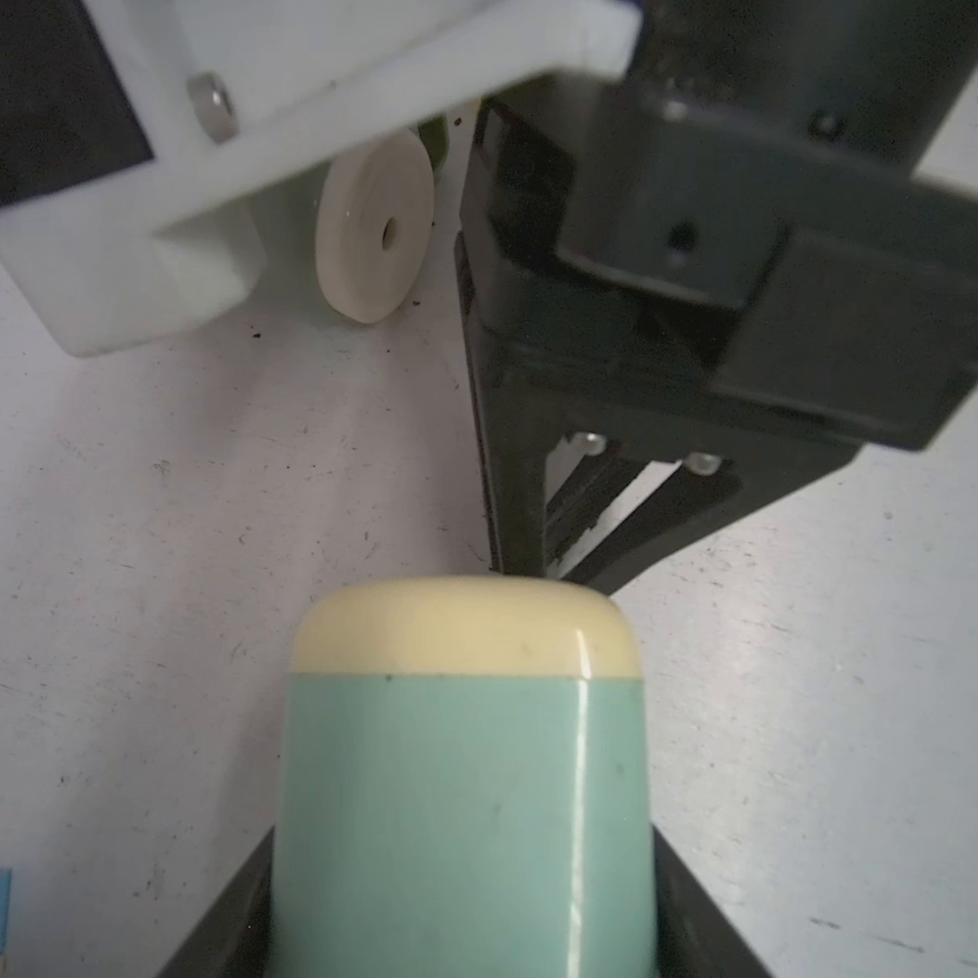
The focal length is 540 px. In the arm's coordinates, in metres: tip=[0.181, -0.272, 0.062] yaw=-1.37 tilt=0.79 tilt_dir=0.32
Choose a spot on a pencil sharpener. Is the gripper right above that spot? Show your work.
Pencil sharpener: pixel (465, 763)
Going straight down, the gripper lands at: (460, 793)
Gap right in the image: about 0.007 m
Gap up in the image: about 0.014 m
Image right, in the arm's axes = (cos(yaw), sin(yaw)) = (cos(-1.37), sin(-1.37)) = (0.199, -0.980)
Image up, in the arm's axes = (-sin(yaw), cos(yaw)) = (0.980, 0.199)
Move = gap right * image right + gap up * image up = 0.007 * (0.199, -0.980) + 0.014 * (0.980, 0.199) = (0.015, -0.004) m
Target = tip + move = (0.181, -0.272) + (0.015, -0.004) = (0.196, -0.276) m
Distance to move = sqrt(0.015^2 + (-0.004)^2) = 0.016 m
Lined up (within 0.02 m)? 0.016 < 0.02, so yes
